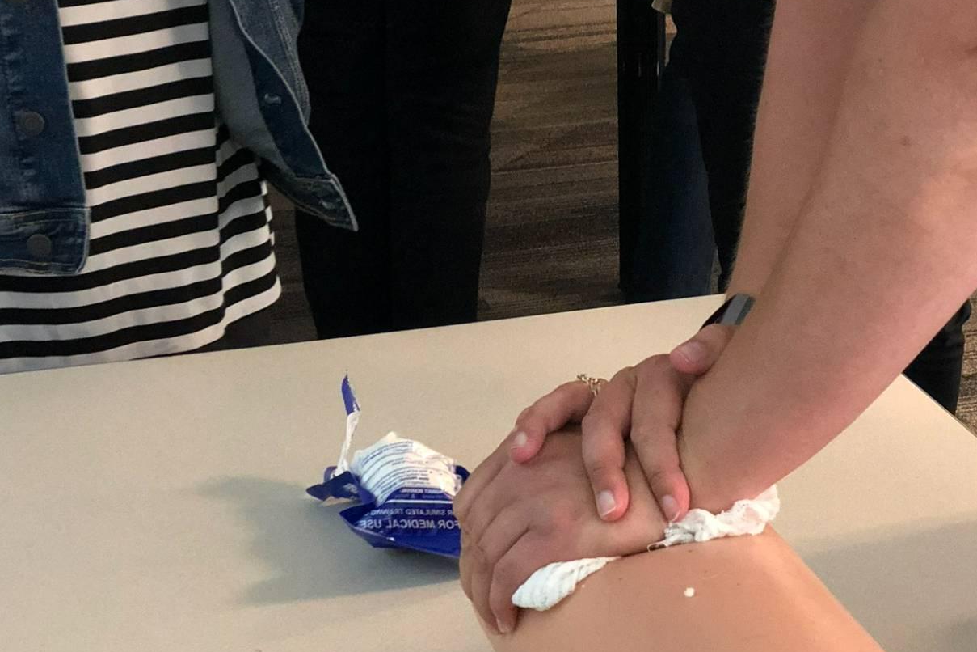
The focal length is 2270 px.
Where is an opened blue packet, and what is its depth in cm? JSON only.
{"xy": [394, 489], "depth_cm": 139.5}
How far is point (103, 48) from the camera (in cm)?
170.0
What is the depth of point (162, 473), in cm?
149.9
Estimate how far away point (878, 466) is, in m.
1.541
